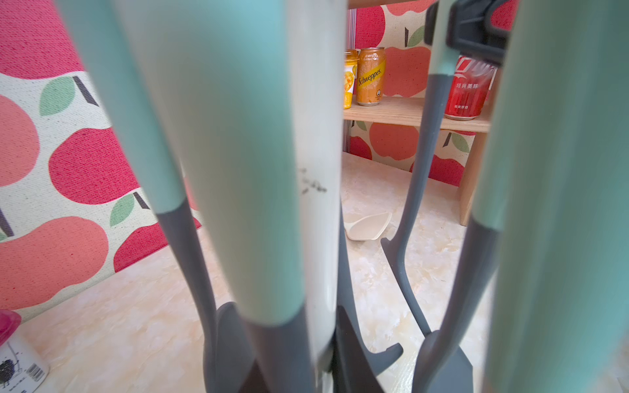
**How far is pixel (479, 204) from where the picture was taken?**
about 0.063 m

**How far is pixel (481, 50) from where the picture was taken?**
about 0.072 m

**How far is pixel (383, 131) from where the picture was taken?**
about 0.793 m

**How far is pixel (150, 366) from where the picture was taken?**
about 0.301 m

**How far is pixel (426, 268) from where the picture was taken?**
about 0.407 m

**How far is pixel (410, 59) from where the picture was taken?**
about 0.638 m

